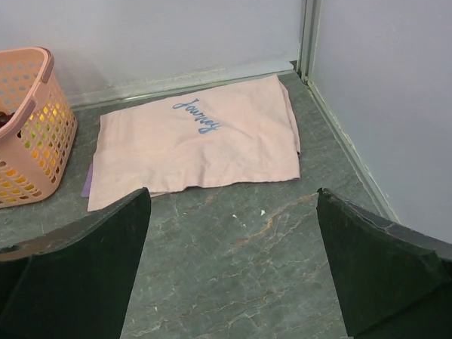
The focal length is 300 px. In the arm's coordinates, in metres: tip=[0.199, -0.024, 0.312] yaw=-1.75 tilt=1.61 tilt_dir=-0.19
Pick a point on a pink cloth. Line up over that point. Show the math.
Pink cloth: pixel (225, 135)
Spot straight below the gripper: (256, 327)
Gap right in the image ≈ -0.044 m
Gap up in the image ≈ 0.339 m
Image right, in the arm's axes = (cos(yaw), sin(yaw)) = (cos(-1.75), sin(-1.75)) = (-0.178, -0.984)
Image up, in the arm's axes = (-sin(yaw), cos(yaw)) = (0.984, -0.178)
Move = gap right × image right + gap up × image up = -0.044 × (-0.178, -0.984) + 0.339 × (0.984, -0.178) = (0.341, -0.017) m
Target = tip + move = (0.199, -0.024) + (0.341, -0.017) = (0.540, -0.041) m
Distance to move = √(0.341² + (-0.017)²) = 0.341 m
Lined up before moving (within 0.02 m)? 0.341 ≥ 0.02, so no
